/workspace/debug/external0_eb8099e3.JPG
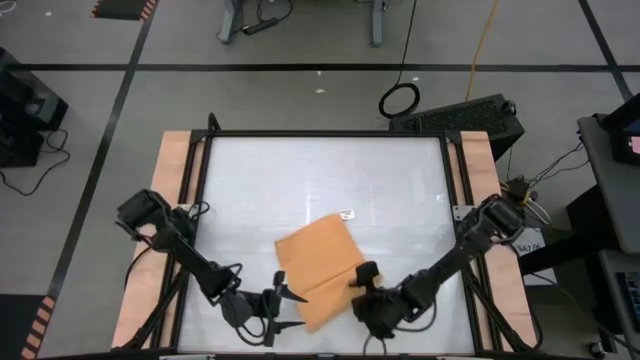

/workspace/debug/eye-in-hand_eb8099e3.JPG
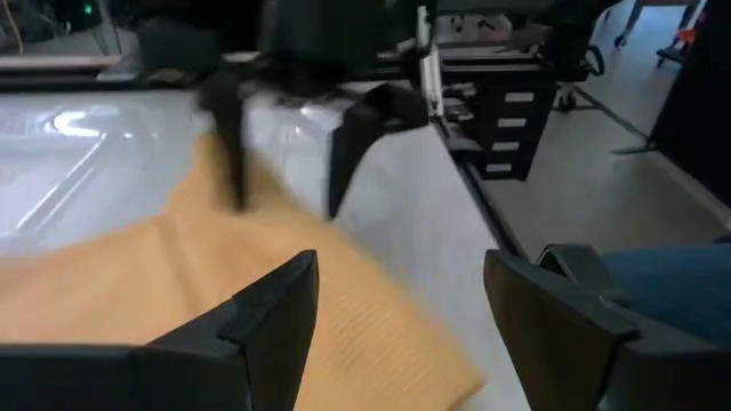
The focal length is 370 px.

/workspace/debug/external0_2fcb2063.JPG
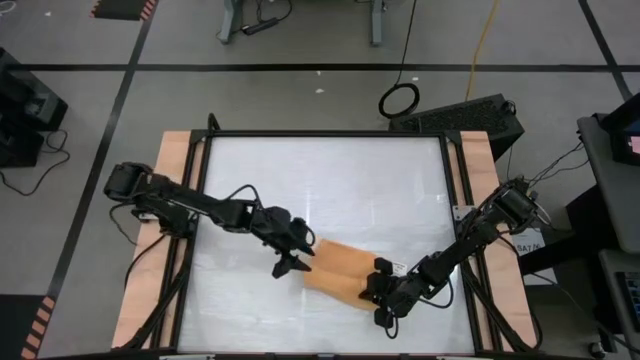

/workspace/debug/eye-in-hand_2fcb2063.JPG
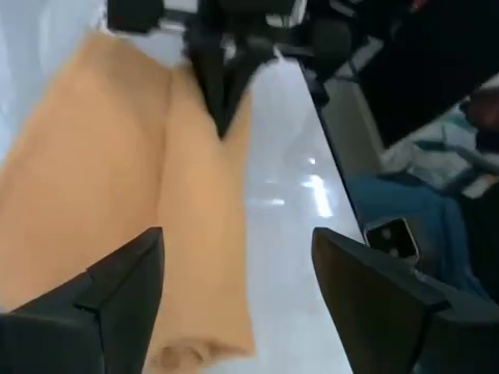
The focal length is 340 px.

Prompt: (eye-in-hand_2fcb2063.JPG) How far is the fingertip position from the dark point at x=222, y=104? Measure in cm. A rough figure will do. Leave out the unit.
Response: 20

